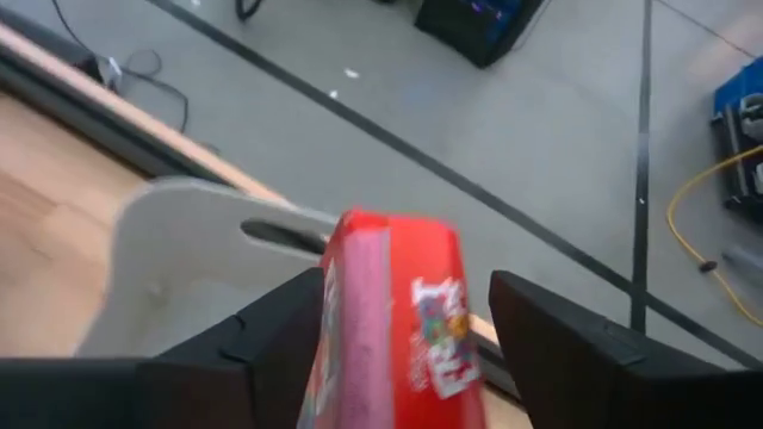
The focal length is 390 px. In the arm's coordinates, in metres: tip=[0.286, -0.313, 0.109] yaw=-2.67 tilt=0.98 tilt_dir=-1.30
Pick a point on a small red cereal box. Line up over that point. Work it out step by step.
Small red cereal box: at (394, 310)
Going straight down, the gripper lands at: (416, 282)
Offset right in the image ≈ -0.009 m
Offset up in the image ≈ -0.010 m
Image right, in the arm's axes = (cos(yaw), sin(yaw)) = (cos(-2.67), sin(-2.67)) = (-0.891, -0.454)
Image up, in the arm's axes = (-sin(yaw), cos(yaw)) = (0.454, -0.891)
Move = offset right · image right + offset up · image up = -0.009 · (-0.891, -0.454) + (-0.010) · (0.454, -0.891) = (0.003, 0.013) m
Goal = tip + move = (0.286, -0.313) + (0.003, 0.013) = (0.289, -0.300) m
Distance to move = √(0.003² + 0.013²) = 0.013 m
Lined up already (within 0.02 m)? 0.013 < 0.02, so yes
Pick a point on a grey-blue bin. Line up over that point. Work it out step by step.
Grey-blue bin: at (179, 232)
Going straight down, the gripper lands at: (416, 282)
Offset right in the image ≈ -0.082 m
Offset up in the image ≈ 0.043 m
Image right, in the arm's axes = (cos(yaw), sin(yaw)) = (cos(-2.67), sin(-2.67)) = (-0.891, -0.454)
Image up, in the arm's axes = (-sin(yaw), cos(yaw)) = (0.454, -0.891)
Move = offset right · image right + offset up · image up = -0.082 · (-0.891, -0.454) + 0.043 · (0.454, -0.891) = (0.093, -0.001) m
Goal = tip + move = (0.286, -0.313) + (0.093, -0.001) = (0.379, -0.314) m
Distance to move = √(0.093² + (-0.001)²) = 0.093 m
Lined up already (within 0.02 m)? 0.093 ≥ 0.02, so no
